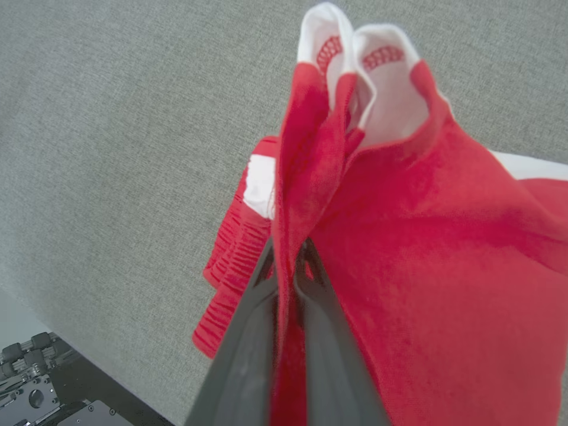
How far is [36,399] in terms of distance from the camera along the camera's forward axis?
36.5 cm

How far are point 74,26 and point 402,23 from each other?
0.219 metres

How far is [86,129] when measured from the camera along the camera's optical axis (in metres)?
0.188

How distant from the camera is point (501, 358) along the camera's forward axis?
0.414 feet

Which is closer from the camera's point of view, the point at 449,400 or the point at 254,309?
the point at 254,309

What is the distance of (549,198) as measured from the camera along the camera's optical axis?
0.129m

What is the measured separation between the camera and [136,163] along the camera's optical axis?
17.8 centimetres

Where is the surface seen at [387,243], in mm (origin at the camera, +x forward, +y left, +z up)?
(142, -52, -15)

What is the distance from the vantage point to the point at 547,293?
126 millimetres

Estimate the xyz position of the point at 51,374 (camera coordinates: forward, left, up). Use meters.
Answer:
(0.378, 0.305, -0.211)

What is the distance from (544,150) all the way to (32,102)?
0.318 meters

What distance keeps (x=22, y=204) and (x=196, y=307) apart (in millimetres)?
146

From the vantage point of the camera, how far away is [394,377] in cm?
13.1

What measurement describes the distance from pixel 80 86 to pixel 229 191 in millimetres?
130

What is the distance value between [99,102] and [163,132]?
5.4 cm

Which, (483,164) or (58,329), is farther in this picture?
(58,329)

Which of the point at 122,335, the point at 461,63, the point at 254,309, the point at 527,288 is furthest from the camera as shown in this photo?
the point at 122,335

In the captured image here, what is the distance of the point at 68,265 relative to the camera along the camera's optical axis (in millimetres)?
188

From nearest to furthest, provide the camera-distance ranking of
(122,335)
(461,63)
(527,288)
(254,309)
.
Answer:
(254,309) → (527,288) → (461,63) → (122,335)

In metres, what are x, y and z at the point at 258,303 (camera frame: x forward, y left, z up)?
(0.072, 0.006, -0.022)

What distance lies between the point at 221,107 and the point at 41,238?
0.488ft

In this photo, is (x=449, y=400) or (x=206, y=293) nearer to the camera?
(x=449, y=400)

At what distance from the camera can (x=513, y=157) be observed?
5.45 inches
